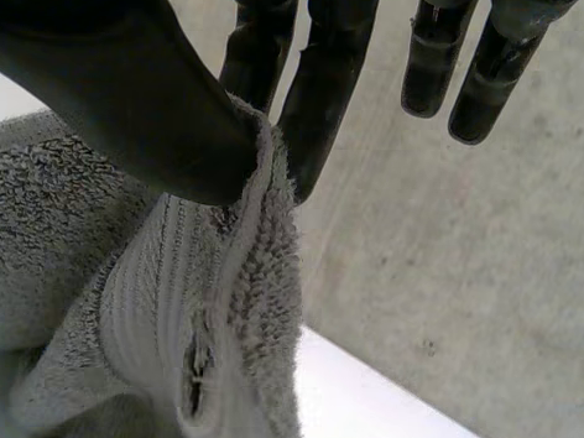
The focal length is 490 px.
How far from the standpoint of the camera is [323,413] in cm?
55.8

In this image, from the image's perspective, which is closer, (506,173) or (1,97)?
(506,173)

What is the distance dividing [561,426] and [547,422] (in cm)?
1.5

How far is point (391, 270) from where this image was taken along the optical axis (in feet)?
2.34

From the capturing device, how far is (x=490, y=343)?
0.64 meters

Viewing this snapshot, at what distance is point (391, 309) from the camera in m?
0.71

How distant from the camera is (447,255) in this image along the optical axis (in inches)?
26.59

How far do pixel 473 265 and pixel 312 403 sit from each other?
284 mm

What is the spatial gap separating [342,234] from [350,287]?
0.270ft

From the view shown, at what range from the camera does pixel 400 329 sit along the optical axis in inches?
27.72

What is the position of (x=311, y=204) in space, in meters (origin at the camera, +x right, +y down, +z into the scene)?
(0.030, -0.022, 0.778)

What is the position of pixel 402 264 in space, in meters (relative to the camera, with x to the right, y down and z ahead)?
(0.159, 0.066, 0.705)

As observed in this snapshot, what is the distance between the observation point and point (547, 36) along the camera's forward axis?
625mm

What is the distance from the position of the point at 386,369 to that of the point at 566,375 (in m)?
0.23

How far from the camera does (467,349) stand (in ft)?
2.16

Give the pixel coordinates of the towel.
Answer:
[209, 337]
